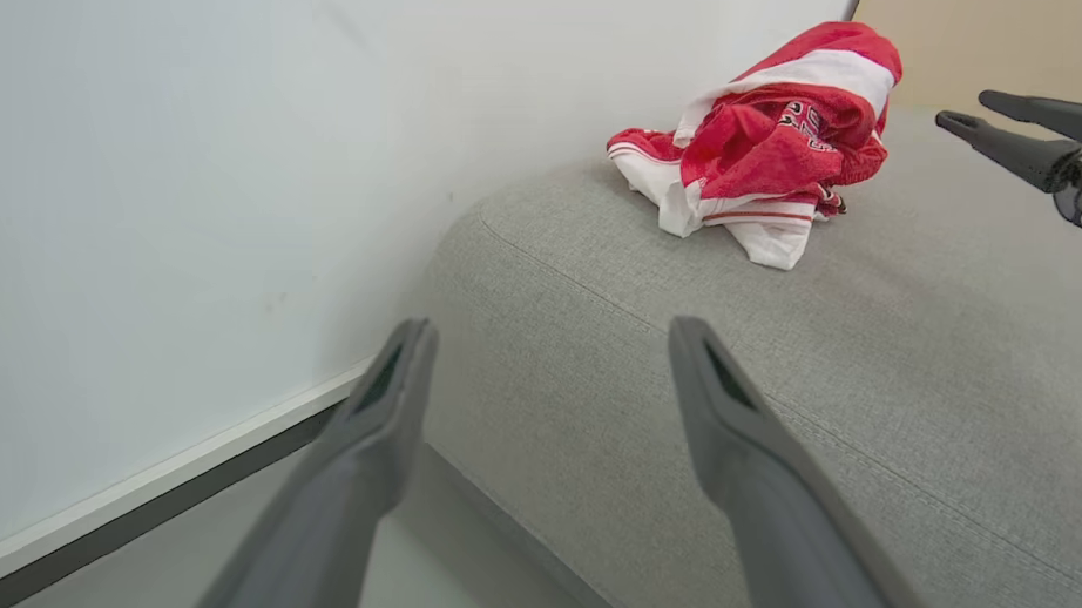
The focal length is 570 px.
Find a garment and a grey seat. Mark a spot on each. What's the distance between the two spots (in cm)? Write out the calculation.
Garment: at (775, 139), depth ~ 37.7 cm
Grey seat: at (941, 350), depth ~ 36.1 cm
Offset in the image plane ~ 17.2 cm
Depth offset = 37.7 - 36.1 = 1.6 cm
Straight-line distance = sqrt(offset in the image plane**2 + depth offset**2) = sqrt(17.2**2 + 1.6**2) = 17.3 cm
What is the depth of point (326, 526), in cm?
6.6
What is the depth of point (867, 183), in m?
0.555
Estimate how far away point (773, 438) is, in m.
0.077
